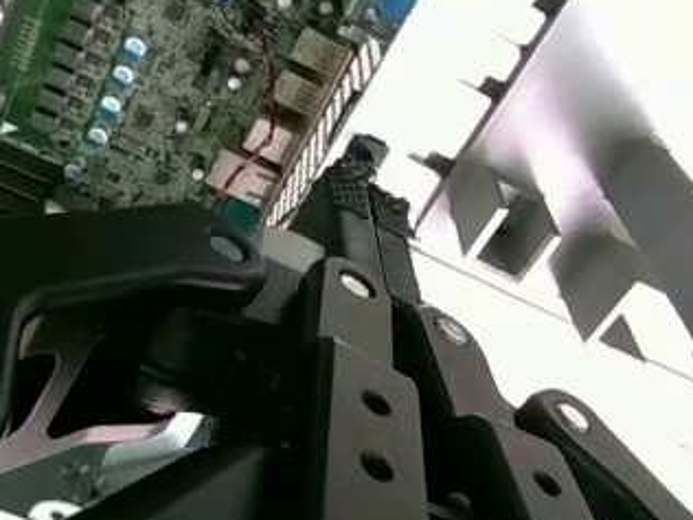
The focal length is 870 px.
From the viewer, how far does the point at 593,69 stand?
1.199 ft

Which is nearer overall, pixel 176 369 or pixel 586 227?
pixel 176 369

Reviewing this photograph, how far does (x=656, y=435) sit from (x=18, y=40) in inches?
14.64

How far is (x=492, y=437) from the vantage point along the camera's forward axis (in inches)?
3.90

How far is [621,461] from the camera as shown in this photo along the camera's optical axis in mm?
113

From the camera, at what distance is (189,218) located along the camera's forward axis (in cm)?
11.4

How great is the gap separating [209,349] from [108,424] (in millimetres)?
15

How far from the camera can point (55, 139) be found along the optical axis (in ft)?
1.17

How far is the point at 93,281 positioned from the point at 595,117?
31.7cm

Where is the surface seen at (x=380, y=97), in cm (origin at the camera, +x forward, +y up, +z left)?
(19.5, 3.6, -0.7)

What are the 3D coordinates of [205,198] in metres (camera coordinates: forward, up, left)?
(0.372, 0.026, 0.061)

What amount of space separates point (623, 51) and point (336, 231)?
25.8cm

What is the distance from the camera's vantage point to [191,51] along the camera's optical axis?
34.0cm

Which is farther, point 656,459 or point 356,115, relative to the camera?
point 656,459

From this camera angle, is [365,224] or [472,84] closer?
[365,224]

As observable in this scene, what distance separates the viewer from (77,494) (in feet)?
0.86

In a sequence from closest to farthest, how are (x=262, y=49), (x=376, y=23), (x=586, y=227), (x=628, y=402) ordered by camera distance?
(x=376, y=23) → (x=262, y=49) → (x=586, y=227) → (x=628, y=402)

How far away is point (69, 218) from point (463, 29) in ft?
0.94

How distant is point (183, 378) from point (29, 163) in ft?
0.92

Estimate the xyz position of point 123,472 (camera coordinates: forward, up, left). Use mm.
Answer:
(266, -67, 70)

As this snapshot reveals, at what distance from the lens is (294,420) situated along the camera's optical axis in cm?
9.3

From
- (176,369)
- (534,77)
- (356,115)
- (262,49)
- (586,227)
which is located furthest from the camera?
(586,227)

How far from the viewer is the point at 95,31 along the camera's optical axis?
1.094ft
